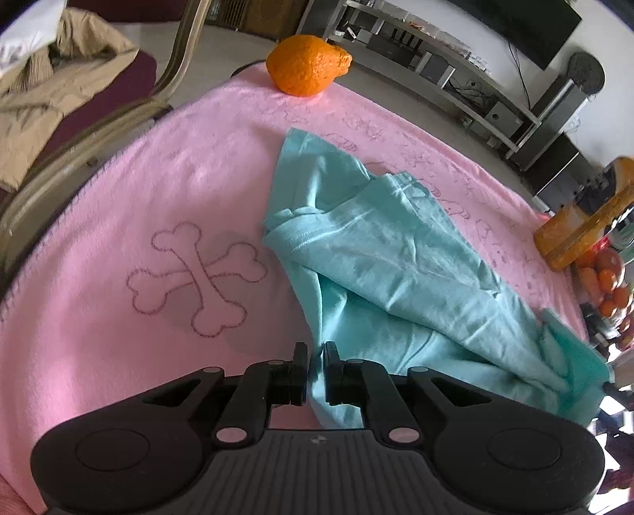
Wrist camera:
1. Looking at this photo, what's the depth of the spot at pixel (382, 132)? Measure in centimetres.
Measured from the camera, the spot at pixel (382, 132) is 38.1 centimetres away.
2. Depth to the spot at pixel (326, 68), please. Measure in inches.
In camera coordinates, the spot at pixel (326, 68) has a depth of 12.3 inches.
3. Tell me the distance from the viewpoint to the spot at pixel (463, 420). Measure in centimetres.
Along the camera's viewing axis, the spot at pixel (463, 420) is 6.1 centimetres out.
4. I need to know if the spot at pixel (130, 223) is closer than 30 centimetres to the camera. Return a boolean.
true
